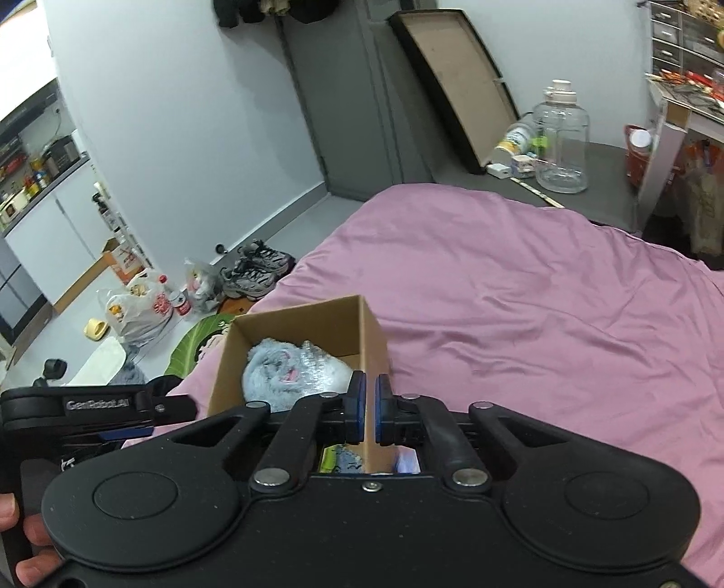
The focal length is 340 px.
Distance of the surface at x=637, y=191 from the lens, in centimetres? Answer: 52.2 cm
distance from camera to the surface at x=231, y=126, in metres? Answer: 1.146 m
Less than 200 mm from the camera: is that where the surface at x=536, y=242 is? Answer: no
